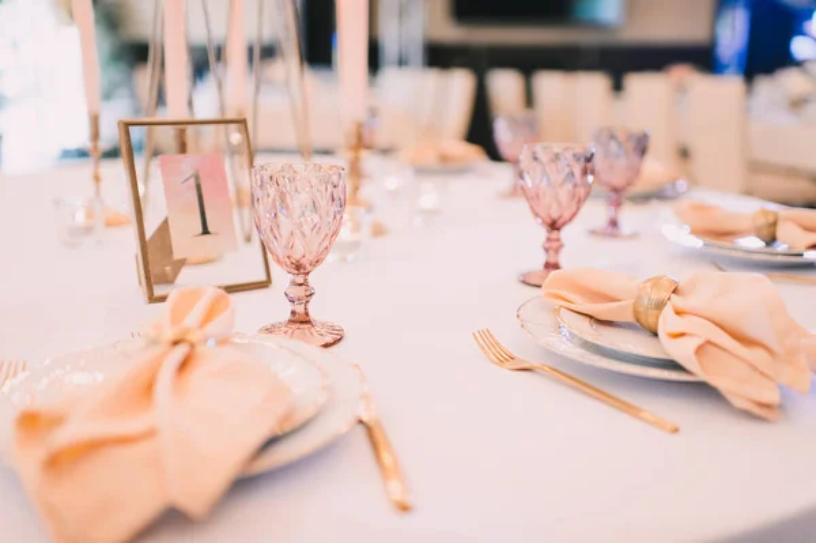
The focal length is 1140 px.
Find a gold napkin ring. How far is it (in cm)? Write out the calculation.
Position in the image: (653, 300)
Endpoints: (641, 325), (664, 275)
Size in the image = √((664 - 641)² + (325 - 275)²) = 55 px
Physical size ≈ 4.8 cm
Depth = focal length · physical size / size in the image = 1140 · 4.8 / 55 = 99.5 cm
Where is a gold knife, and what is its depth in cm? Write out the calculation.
Position in the image: (382, 449)
Endpoints: (355, 365), (404, 511)
Size in the image = √((404 - 355)² + (511 - 365)²) = 154 px
Physical size ≈ 11.0 cm
Depth = focal length · physical size / size in the image = 1140 · 11.0 / 154 = 81.4 cm
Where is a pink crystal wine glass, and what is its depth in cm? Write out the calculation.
Position in the image: (299, 236)
Endpoints: (295, 163), (306, 342)
Size in the image = √((306 - 295)² + (342 - 163)²) = 179 px
Physical size ≈ 16.0 cm
Depth = focal length · physical size / size in the image = 1140 · 16.0 / 179 = 101.9 cm
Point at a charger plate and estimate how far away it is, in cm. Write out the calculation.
Position in the image: (584, 350)
Endpoints: (516, 313), (697, 381)
Size in the image = √((697 - 516)² + (381 - 313)²) = 193 px
Physical size ≈ 16.7 cm
Depth = focal length · physical size / size in the image = 1140 · 16.7 / 193 = 98.6 cm
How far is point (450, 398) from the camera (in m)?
0.924
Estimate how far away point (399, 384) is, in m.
0.950
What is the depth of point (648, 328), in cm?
98.9
